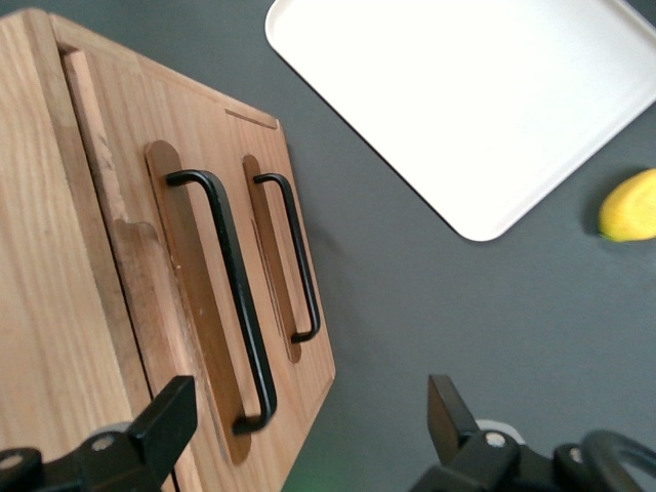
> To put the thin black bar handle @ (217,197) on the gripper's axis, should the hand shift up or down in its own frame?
Up.
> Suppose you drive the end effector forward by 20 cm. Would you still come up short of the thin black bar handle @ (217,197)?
No.
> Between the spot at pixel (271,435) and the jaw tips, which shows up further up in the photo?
The jaw tips.
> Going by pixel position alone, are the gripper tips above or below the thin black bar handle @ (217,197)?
Below.
